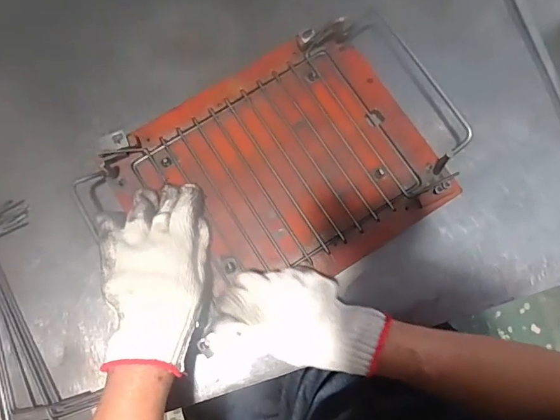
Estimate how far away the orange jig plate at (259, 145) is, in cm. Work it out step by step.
Edges: (125, 209), (365, 56)
Actual size ~ 29.5 cm
Apparent size = sqrt((365 - 125)**2 + (209 - 56)**2) = 285 px
Focal length ~ 440 px
Distance = focal length * actual size / apparent size = 440 * 29.5 / 285 = 45.5 cm
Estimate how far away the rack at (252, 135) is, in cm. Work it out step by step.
Edges: (91, 233), (421, 62)
Actual size ~ 38.5 cm
Apparent size = sqrt((421 - 91)**2 + (233 - 62)**2) = 372 px
Distance = focal length * actual size / apparent size = 440 * 38.5 / 372 = 45.5 cm
